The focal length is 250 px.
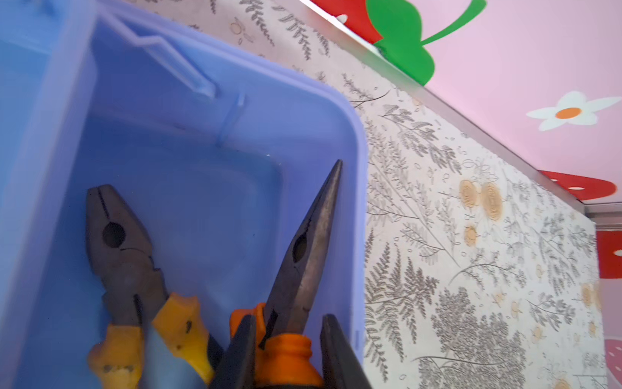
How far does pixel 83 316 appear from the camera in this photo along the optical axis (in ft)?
0.352

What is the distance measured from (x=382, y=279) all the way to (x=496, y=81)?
22.0cm

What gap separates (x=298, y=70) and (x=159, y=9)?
0.314 ft

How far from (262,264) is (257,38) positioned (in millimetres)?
145

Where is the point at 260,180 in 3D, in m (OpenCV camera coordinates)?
(-0.033, -0.009, 0.163)

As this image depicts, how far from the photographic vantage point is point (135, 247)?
0.110 meters

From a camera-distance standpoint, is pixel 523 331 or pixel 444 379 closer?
pixel 444 379

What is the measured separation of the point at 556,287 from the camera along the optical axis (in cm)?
33.7

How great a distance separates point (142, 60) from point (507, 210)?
1.181 feet

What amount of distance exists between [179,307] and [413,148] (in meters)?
0.217

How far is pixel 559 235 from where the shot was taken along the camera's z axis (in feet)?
1.179

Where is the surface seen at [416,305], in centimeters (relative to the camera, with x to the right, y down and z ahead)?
(8.5, 8.4, 21.9)

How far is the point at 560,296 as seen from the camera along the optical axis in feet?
1.113

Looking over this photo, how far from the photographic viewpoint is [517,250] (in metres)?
0.305

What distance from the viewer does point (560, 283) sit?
1.127 ft

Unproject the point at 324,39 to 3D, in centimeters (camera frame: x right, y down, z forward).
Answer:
(1.0, -11.8, 20.4)

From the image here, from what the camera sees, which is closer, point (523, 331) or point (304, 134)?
point (304, 134)

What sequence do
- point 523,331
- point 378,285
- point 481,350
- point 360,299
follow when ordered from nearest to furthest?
point 360,299 → point 378,285 → point 481,350 → point 523,331

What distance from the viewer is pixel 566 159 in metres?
0.361

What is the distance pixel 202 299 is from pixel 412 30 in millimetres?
261

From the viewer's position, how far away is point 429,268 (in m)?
0.231

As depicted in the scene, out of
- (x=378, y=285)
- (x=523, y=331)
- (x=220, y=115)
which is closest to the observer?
(x=220, y=115)
